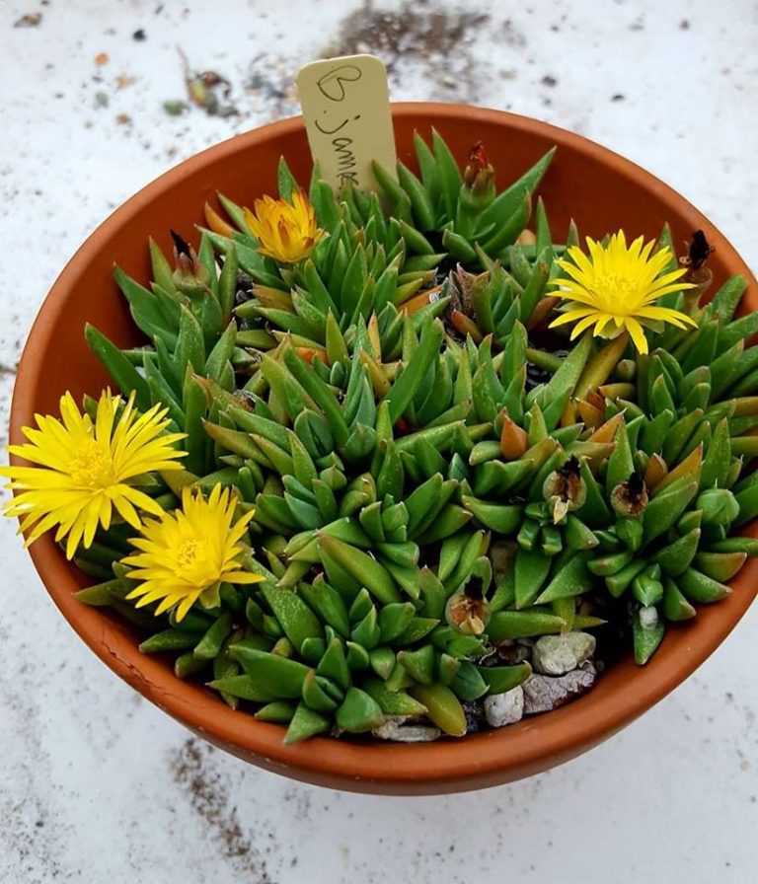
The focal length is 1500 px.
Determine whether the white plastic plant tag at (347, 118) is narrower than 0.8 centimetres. nope
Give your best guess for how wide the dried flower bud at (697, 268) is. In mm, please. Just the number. 7
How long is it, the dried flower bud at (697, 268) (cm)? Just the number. 1.7
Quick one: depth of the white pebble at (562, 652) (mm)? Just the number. 307
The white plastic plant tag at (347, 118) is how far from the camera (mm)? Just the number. 342
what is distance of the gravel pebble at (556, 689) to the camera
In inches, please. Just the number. 12.0
